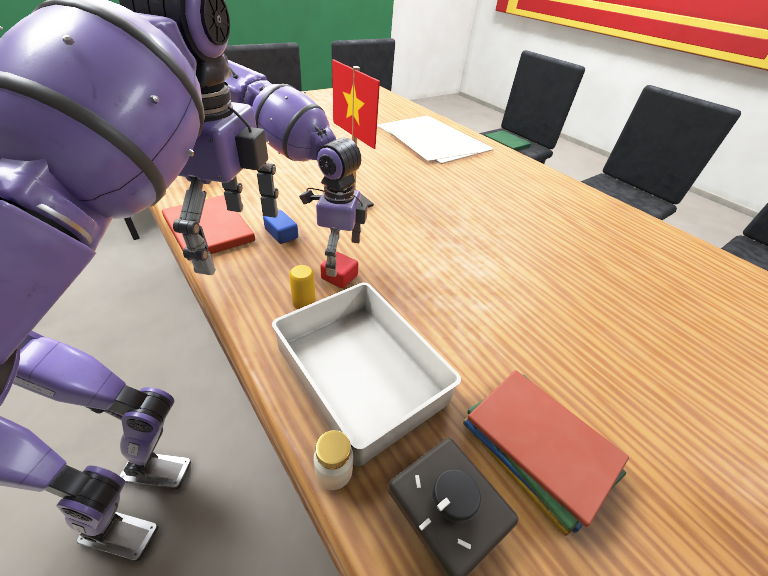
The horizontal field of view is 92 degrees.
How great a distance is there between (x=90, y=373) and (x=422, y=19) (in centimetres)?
471.0

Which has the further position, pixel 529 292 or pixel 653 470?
pixel 529 292

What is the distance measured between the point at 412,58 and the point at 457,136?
3329 millimetres

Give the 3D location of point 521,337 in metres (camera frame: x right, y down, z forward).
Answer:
(0.314, 0.113, 0.854)

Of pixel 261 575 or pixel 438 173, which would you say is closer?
pixel 261 575

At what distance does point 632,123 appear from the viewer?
2.166m

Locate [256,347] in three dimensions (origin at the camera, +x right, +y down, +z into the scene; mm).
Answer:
(-264, 123, 774)

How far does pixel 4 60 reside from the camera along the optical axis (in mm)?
221

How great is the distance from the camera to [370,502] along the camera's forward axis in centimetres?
57.8

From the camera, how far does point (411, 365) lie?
2.517 ft

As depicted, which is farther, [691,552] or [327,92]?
[327,92]

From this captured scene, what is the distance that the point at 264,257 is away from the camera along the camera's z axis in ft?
3.243

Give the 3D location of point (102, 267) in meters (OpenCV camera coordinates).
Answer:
(-1.541, -0.112, 2.045)

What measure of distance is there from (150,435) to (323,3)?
3.849m

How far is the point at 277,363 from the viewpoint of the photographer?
75.0 cm

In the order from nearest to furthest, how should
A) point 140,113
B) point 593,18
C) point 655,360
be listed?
1. point 140,113
2. point 655,360
3. point 593,18

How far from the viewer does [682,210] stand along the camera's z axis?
3.093m

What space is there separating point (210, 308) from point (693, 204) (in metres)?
3.911

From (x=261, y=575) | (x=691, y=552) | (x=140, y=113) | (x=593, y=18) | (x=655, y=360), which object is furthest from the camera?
(x=593, y=18)

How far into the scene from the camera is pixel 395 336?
0.800 m

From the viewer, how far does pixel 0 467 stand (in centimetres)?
74.0

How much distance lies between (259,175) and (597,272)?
957 mm
